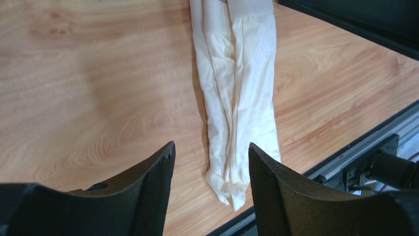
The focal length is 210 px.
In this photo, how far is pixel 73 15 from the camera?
16.0 centimetres

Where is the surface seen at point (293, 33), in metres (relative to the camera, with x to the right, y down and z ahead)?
(0.104, -0.110, 0.270)

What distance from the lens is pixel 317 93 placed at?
1.062 ft

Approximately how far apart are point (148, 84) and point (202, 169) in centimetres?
11.8

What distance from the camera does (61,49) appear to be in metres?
0.16

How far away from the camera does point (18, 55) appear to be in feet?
0.49

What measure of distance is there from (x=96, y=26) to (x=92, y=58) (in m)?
0.03

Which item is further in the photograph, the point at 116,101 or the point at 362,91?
the point at 362,91

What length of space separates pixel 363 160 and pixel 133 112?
46.1cm

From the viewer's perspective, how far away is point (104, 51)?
17.6 cm

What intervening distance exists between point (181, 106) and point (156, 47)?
0.06 meters

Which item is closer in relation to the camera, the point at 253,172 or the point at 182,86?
the point at 253,172

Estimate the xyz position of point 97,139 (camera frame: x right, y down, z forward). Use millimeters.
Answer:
(-104, 18, 191)

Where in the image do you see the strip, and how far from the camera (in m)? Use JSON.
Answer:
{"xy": [241, 98], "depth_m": 0.226}

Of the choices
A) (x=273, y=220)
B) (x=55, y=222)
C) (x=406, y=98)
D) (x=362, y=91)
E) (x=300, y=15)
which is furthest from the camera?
(x=406, y=98)

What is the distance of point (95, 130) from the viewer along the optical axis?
18.8 centimetres

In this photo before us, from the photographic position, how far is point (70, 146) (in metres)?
0.18

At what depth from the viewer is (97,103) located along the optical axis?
0.18 metres
